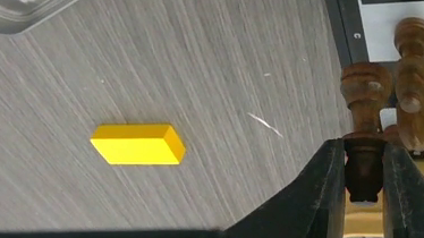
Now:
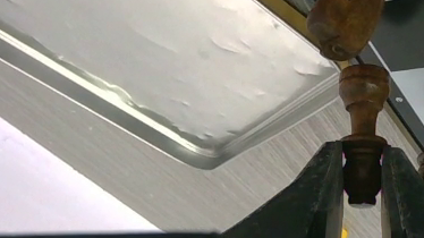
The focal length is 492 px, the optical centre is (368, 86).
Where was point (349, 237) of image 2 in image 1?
[187, 160]
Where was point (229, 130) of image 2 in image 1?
out of view
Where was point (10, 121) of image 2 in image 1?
out of view
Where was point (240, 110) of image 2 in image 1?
out of view
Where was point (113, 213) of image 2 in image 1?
out of view
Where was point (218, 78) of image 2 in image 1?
out of view
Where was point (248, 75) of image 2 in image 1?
out of view
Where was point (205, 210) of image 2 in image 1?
out of view
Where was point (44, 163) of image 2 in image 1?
out of view
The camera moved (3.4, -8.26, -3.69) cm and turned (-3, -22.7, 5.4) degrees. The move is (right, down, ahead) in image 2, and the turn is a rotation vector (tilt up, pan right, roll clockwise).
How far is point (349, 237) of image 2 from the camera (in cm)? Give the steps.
In image 1: (187, 160)
Lens distortion: small
Without the rotation = (187, 160) rotated by (3, 22.7, -5.4) degrees = (396, 137)
Disparity in y = 137 - 237 = -100 px
Pixels from centre = 137 - 86 = 51 px
Depth = (focal length · move down - pixels from centre · move ahead) / disparity = (492 · (-8.26) - 51 · (-3.69)) / (-100) = (-4063.92 - (-188.19)) / (-100) = -3875.73 / (-100) = 38.8 cm
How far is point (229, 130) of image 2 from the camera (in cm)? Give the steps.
In image 1: out of view, so can't triangulate
Estimated depth ≈ 29.5 cm
